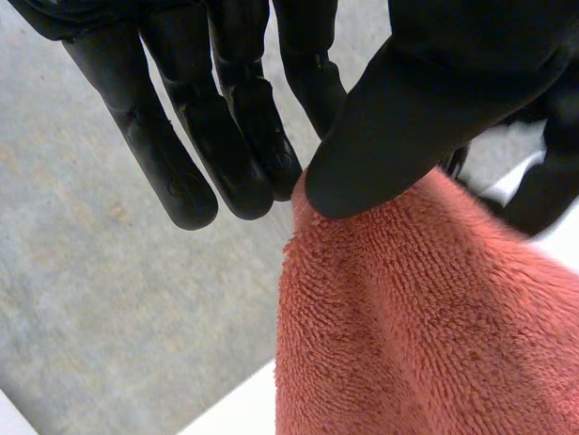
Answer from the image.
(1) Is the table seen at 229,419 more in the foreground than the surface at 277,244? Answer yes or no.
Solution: yes
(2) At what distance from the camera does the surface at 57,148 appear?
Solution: 65.4 centimetres
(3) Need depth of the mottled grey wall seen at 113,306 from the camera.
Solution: 66.9 centimetres
